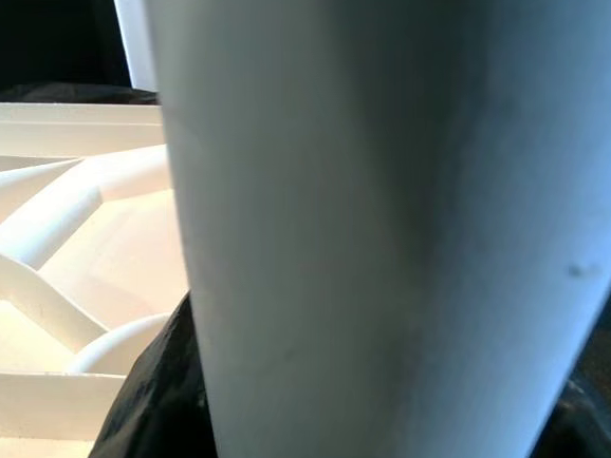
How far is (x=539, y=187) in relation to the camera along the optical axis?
4.4 cm

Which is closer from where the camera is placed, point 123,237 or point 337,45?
point 337,45

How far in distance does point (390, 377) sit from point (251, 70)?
0.039m

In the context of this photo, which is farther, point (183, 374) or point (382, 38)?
point (183, 374)

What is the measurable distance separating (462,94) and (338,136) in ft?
0.039

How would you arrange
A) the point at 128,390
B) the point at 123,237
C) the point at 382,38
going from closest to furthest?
the point at 382,38 → the point at 128,390 → the point at 123,237

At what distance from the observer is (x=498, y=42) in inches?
1.50

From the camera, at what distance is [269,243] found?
0.160ft

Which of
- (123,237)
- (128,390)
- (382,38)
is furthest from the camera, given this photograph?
(123,237)

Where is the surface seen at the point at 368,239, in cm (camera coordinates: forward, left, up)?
(4.5, -0.7, -0.1)

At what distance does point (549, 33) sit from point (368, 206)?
0.073 feet

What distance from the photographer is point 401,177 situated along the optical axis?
0.042 metres

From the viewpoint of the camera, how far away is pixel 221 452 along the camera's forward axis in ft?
0.201

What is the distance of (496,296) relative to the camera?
0.049 meters

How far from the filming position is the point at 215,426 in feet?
0.199

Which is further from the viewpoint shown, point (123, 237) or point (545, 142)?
point (123, 237)

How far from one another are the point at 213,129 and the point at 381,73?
0.020 m

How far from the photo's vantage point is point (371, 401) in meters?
0.054

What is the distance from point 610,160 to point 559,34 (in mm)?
15

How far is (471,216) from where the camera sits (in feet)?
0.145

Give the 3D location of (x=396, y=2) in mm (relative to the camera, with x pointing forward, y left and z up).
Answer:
(37, -8, 20)

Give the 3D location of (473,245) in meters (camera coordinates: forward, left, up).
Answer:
(0.045, -0.018, -0.002)
